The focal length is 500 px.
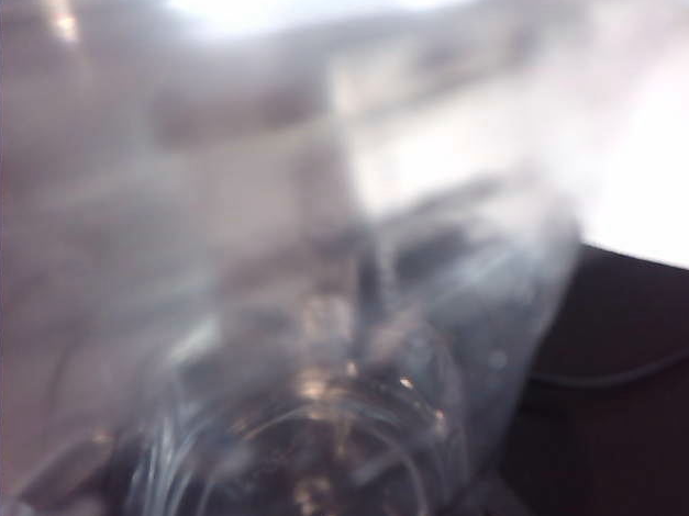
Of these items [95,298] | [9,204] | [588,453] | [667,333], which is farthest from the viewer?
[9,204]

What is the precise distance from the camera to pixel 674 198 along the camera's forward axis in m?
0.218

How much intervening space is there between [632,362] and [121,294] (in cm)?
17.6

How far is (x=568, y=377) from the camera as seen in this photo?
0.147 meters

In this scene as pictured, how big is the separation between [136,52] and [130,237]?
0.337 ft

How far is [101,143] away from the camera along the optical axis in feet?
0.756

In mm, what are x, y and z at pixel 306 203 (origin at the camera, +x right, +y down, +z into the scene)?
(-17, -25, 228)

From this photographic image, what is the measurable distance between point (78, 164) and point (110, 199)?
0.93 inches

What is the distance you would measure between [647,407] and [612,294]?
0.046m

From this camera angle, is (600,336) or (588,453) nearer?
(588,453)

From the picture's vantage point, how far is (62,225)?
212 millimetres

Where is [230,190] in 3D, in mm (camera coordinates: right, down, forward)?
(-52, -31, 230)

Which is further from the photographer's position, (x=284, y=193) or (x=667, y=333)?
(x=284, y=193)

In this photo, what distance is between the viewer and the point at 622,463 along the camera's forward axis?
0.125 metres

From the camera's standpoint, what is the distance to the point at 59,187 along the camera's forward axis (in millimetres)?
220

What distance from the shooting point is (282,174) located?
237mm

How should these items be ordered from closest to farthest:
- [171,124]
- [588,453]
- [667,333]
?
1. [588,453]
2. [667,333]
3. [171,124]

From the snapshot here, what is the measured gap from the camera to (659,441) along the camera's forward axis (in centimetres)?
12.9

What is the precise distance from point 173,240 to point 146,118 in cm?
6.8

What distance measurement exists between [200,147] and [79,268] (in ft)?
0.252

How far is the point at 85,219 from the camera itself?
21.5 centimetres

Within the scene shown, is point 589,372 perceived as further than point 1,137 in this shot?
No

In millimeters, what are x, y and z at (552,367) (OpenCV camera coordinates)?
(63, 33, 150)
